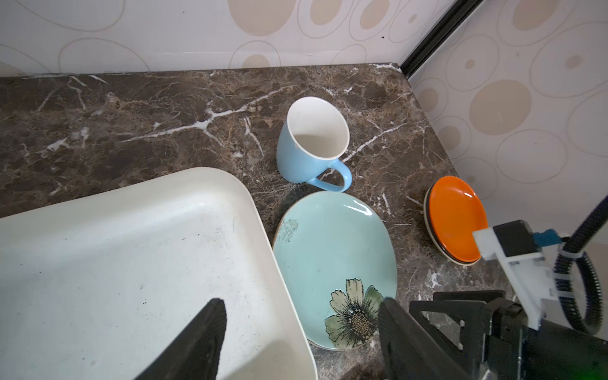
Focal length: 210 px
Tell me the distance from the camera to pixel (51, 191). I need it in cm. 23.6
Which is closest to the camera between pixel (105, 72) and pixel (262, 331)? pixel (262, 331)
Find the depth of pixel (204, 336). I need it in cm. 7.4
what is distance of pixel (183, 138) to the camera
I need it in cm. 30.4
